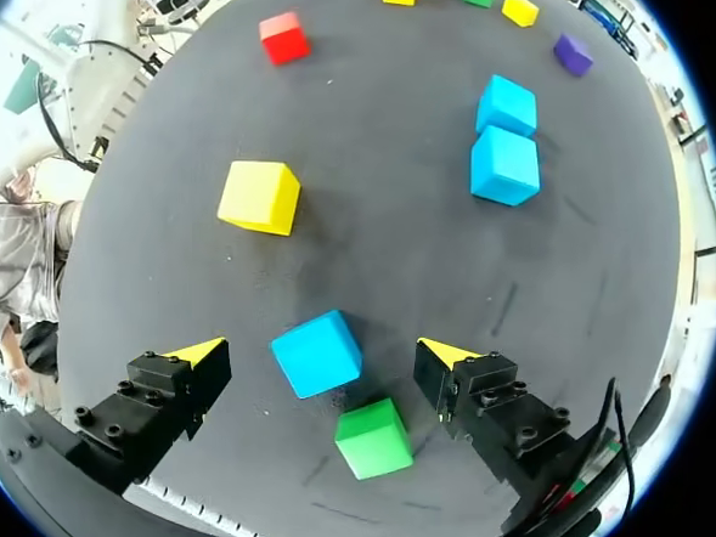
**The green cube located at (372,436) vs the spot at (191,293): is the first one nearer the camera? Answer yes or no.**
yes

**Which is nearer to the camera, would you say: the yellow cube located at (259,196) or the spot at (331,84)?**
Comparing how far the yellow cube located at (259,196) and the spot at (331,84) are from the camera, the nearer is the yellow cube located at (259,196).

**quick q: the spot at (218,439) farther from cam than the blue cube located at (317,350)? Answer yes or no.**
yes

